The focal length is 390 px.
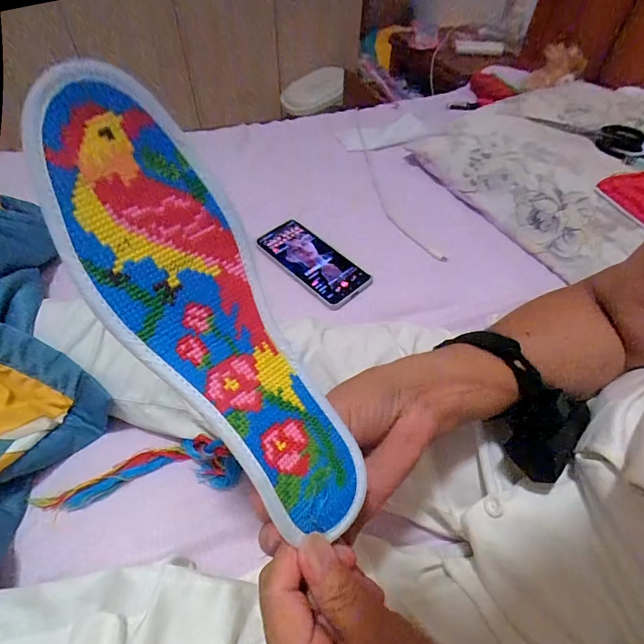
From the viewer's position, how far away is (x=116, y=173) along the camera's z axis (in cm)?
17.1

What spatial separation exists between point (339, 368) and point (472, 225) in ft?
1.257

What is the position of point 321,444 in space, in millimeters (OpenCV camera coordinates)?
(0, 64, 203)

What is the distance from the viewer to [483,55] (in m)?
1.447

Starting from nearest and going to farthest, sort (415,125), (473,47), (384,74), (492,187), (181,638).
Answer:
1. (181,638)
2. (492,187)
3. (415,125)
4. (384,74)
5. (473,47)

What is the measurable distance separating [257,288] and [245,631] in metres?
0.348

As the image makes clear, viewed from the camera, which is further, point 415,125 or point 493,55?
point 493,55

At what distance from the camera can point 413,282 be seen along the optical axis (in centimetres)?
52.1

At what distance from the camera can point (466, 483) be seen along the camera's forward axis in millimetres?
324

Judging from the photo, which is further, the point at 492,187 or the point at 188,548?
the point at 492,187

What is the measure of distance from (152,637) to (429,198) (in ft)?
2.043

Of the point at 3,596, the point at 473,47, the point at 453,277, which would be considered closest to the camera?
the point at 3,596

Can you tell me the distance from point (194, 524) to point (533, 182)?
2.057 ft

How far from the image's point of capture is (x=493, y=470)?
30.2 centimetres

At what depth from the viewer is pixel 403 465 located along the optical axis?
23.5cm

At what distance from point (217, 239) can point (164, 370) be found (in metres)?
0.068

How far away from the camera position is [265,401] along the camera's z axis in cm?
19.2

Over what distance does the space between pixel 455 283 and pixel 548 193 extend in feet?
0.691

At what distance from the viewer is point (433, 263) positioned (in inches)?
21.47

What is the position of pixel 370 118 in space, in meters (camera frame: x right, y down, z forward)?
(0.115, -0.483, 0.917)

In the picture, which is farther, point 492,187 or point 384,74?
point 384,74

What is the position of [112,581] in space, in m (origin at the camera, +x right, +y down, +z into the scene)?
(-0.161, 0.199, 0.297)

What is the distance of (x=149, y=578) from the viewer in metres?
0.300
